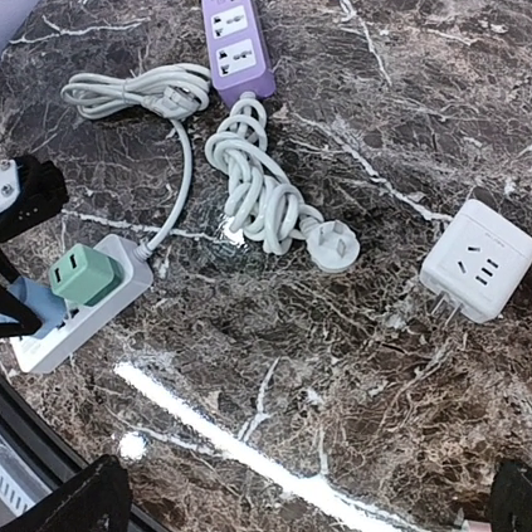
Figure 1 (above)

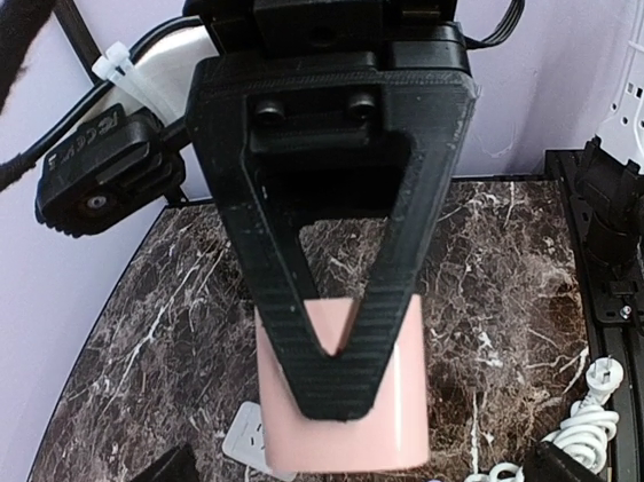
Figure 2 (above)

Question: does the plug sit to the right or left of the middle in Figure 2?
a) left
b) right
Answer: b)

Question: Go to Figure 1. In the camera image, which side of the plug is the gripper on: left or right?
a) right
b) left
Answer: b)

